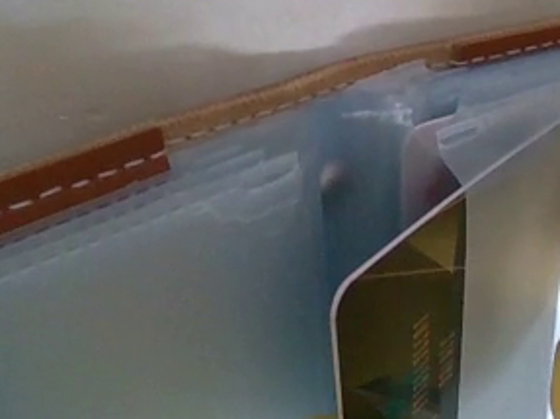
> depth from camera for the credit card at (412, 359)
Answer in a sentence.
I'd estimate 3.8 inches.
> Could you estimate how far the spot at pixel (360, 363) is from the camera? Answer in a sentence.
That's 3.5 inches.
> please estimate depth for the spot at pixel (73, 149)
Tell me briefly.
3.5 inches from the camera.
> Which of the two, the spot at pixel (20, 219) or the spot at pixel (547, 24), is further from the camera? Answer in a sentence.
The spot at pixel (547, 24) is deeper.
